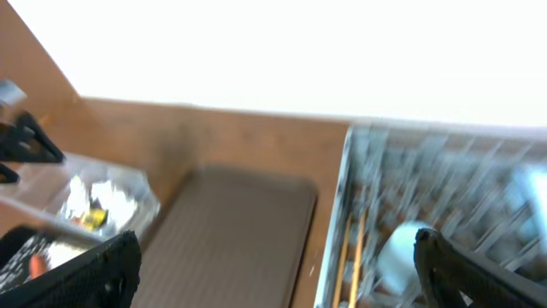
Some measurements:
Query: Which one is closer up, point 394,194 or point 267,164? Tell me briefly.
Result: point 394,194
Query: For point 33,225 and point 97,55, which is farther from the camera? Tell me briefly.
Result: Point 97,55 is the farther one.
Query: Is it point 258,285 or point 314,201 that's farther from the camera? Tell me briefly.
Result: point 314,201
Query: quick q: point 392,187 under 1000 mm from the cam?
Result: yes
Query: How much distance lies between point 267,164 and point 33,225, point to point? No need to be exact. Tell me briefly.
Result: I'd say 527 mm.
